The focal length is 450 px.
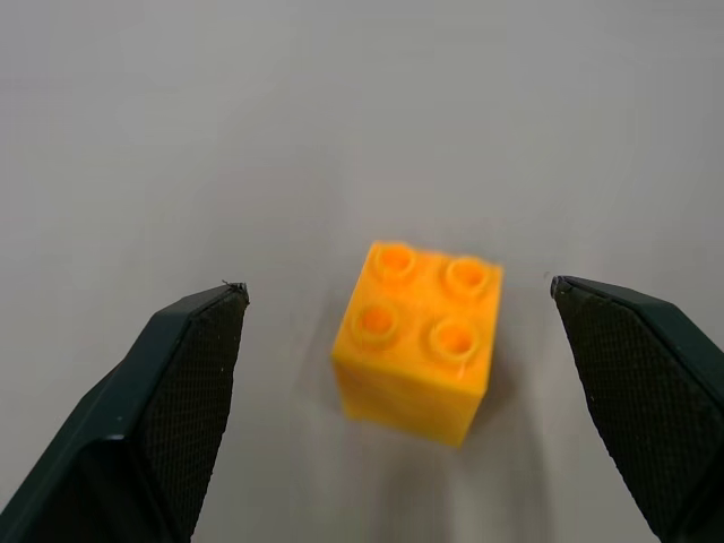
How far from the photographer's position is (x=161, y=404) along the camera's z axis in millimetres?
60

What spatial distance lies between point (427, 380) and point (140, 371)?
59 mm

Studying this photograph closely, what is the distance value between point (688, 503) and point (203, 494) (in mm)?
73

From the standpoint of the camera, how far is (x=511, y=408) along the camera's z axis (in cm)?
12.2

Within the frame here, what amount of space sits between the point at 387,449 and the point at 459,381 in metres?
0.035

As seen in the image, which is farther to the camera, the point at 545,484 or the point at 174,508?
the point at 545,484

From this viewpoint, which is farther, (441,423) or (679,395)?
(441,423)

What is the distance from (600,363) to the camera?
8.3 centimetres

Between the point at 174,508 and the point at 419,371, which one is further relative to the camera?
the point at 419,371

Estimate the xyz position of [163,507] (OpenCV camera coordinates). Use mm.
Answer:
(-28, 33, 61)

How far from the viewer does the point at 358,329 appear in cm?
10.5

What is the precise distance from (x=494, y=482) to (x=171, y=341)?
89 mm

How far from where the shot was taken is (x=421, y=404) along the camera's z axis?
10.7 cm

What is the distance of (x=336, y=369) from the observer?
0.107 m

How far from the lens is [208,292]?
9.2 cm

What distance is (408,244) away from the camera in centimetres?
15.3

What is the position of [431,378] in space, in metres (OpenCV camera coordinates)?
(0.015, 0.023, 0.098)

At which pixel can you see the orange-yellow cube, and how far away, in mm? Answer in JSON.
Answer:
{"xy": [419, 341], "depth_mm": 103}
